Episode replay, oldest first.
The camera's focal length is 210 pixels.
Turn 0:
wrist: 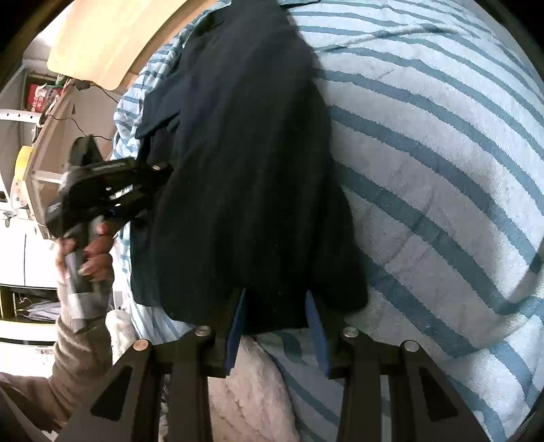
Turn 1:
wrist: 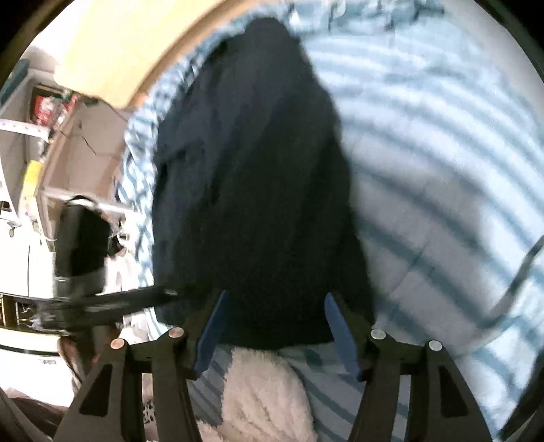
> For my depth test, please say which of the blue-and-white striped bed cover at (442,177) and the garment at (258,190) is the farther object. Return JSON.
{"result": "garment"}
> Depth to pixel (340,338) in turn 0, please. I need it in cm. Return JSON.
{"result_cm": 7.3}
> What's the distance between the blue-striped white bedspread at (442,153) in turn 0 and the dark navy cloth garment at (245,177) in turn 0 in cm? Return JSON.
{"result_cm": 12.3}
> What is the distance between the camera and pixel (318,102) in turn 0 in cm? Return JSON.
{"result_cm": 12.6}
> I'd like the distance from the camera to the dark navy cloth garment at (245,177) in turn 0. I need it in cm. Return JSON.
{"result_cm": 12.9}
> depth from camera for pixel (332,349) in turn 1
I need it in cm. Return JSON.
{"result_cm": 14.5}
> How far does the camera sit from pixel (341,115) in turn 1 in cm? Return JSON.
{"result_cm": 17.2}
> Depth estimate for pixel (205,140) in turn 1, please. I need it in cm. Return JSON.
{"result_cm": 26.0}
